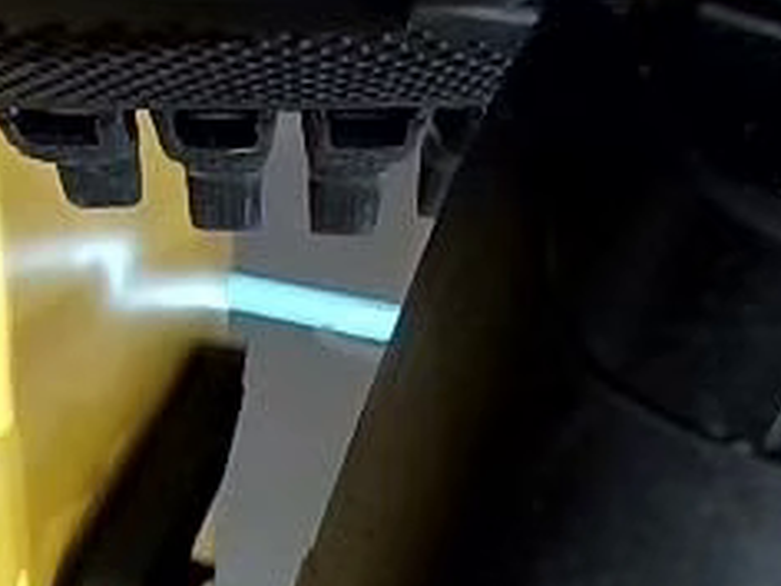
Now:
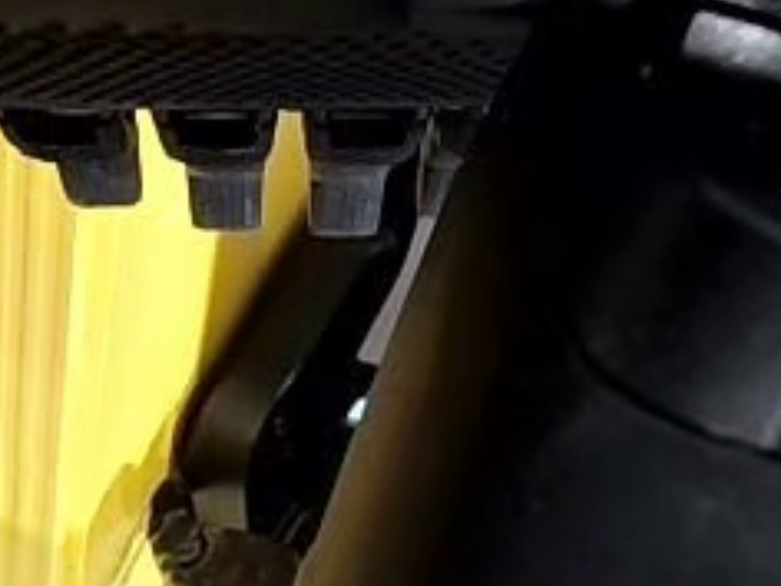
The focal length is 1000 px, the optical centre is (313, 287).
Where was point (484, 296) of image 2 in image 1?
on the gripper
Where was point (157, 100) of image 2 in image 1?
on the gripper
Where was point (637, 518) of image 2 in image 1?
on the gripper
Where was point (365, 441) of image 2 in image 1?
on the gripper
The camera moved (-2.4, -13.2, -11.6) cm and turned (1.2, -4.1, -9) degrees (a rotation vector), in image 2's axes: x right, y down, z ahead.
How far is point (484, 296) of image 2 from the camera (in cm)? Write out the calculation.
Match in image 1: it moves with the camera, so can't triangulate
Estimated depth ≈ 6.4 cm
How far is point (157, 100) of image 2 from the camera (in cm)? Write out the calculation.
Match in image 1: it moves with the camera, so can't triangulate
Estimated depth ≈ 11.1 cm
